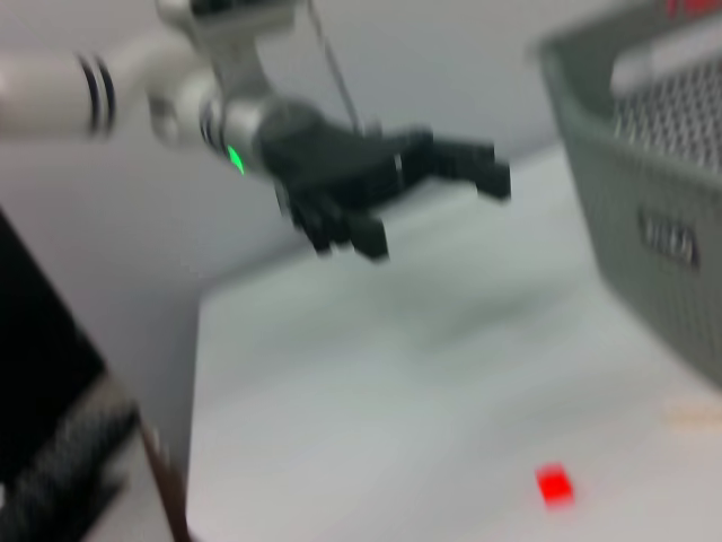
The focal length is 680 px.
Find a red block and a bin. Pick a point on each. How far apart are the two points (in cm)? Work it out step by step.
Red block: pixel (553, 484), depth ≈ 37.6 cm
Bin: pixel (654, 203), depth ≈ 35.7 cm
Gap across the image ≈ 15.9 cm
Depth gap = 37.6 - 35.7 = 1.9 cm
Distance = √(gap across the image² + depth gap²) = √(15.9² + 1.9²) = 16.0 cm
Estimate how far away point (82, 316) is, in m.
0.82
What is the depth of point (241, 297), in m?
0.77
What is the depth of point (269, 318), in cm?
69.3
